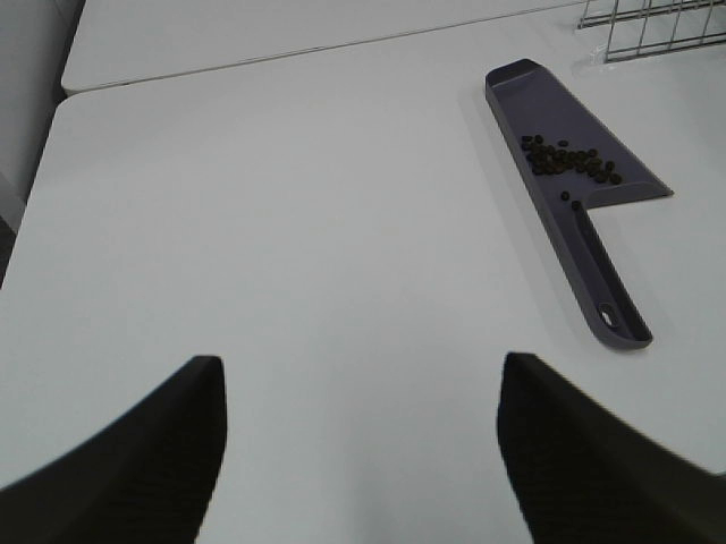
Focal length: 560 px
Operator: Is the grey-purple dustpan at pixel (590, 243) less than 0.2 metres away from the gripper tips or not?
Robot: No.
